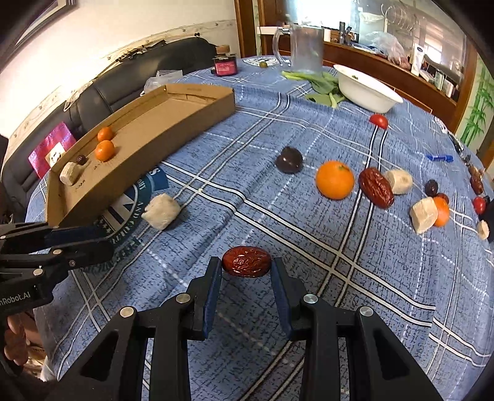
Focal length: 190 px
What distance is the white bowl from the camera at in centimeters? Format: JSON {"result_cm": 21.8}
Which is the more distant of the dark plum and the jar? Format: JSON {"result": "jar"}
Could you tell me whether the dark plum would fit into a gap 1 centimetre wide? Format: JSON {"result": false}
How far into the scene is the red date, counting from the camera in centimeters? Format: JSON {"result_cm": 11.5}
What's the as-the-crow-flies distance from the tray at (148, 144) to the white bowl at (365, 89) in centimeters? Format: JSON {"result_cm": 33.7}
